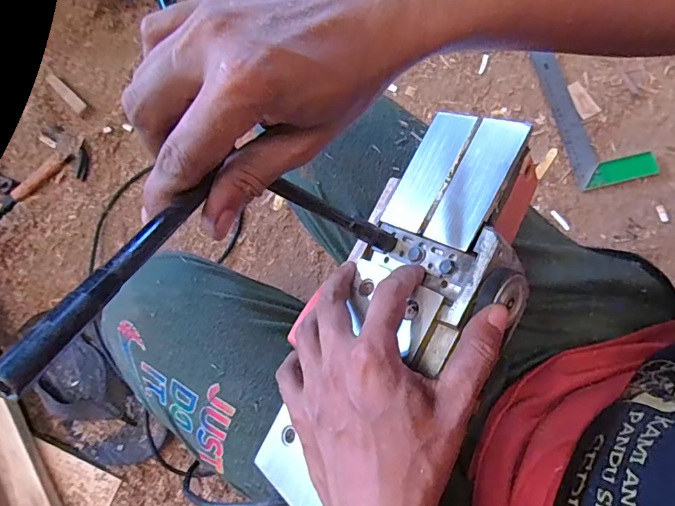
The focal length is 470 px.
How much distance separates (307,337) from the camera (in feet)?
0.975

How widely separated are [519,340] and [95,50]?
92.2 cm

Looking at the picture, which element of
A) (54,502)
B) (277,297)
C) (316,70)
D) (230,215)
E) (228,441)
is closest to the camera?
(316,70)

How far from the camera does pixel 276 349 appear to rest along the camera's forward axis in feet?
1.248

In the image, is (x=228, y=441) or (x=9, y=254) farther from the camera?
(x=9, y=254)

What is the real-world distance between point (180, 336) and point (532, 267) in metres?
0.287

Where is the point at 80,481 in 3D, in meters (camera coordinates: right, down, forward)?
(-0.361, 0.320, 0.657)

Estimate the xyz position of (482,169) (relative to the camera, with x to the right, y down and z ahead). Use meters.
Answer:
(0.092, -0.053, 0.295)

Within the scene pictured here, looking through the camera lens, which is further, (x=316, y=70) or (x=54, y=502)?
(x=54, y=502)

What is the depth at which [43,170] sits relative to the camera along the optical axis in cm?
81.2

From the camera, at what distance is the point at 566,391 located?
357 mm

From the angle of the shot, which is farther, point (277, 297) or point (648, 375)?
point (277, 297)

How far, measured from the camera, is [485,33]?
21.9 cm

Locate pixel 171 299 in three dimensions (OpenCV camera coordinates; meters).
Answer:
(-0.136, 0.038, 0.384)

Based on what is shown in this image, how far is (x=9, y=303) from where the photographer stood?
2.503 feet

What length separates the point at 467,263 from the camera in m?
0.291

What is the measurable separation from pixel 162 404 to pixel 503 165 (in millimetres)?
315

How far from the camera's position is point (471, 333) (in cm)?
25.5

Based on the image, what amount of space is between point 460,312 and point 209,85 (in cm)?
18.7

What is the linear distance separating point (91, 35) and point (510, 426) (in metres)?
0.994

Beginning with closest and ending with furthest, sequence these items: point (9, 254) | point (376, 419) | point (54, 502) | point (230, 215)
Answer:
point (230, 215) → point (376, 419) → point (54, 502) → point (9, 254)

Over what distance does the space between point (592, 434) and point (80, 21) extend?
1.079 m

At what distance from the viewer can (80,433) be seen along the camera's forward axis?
678 mm
